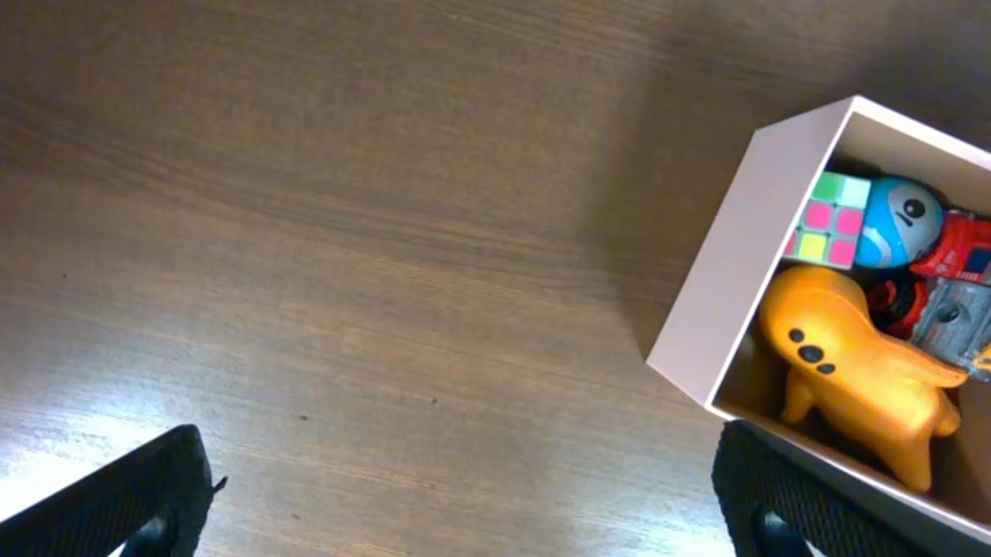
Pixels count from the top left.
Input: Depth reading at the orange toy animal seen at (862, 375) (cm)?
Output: 32.1 cm
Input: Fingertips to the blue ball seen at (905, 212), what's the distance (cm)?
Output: 36.0 cm
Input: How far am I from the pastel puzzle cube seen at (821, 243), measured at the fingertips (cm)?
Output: 32.4 cm
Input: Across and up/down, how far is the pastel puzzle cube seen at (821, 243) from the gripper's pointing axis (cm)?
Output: right 21.9 cm; down 6.1 cm
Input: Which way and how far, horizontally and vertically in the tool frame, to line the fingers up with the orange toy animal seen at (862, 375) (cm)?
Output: right 23.9 cm; down 13.1 cm
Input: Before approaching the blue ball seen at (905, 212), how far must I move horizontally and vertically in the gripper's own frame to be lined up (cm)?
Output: right 26.9 cm; down 4.2 cm
